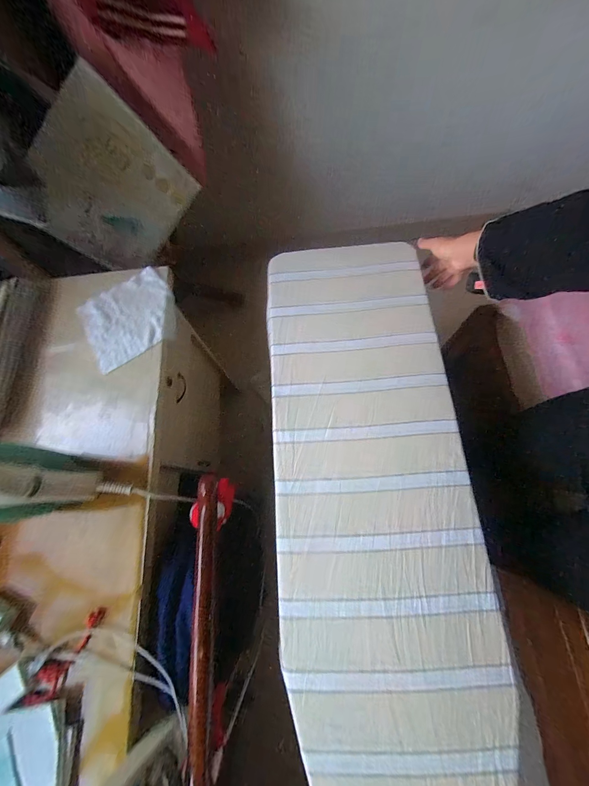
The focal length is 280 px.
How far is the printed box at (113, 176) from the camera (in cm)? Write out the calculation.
Edges: (39, 129), (180, 219)
True span ≈ 38.5 cm
Apparent span = sqrt((180 - 39)^2 + (219 - 129)^2) = 167 px
Depth = focal length * true span / apparent span = 280 * 38.5 / 167 = 64.6 cm
